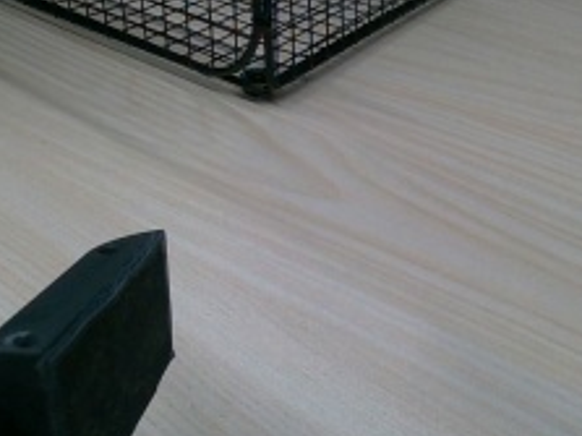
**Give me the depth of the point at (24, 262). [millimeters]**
174 millimeters

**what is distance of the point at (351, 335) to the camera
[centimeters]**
15.4 centimeters

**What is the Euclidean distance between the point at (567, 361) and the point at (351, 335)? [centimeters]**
5.9 centimeters

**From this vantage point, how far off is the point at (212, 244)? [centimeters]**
18.0 centimeters

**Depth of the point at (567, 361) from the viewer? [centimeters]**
14.8 centimeters

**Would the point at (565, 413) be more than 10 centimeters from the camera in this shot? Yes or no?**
yes

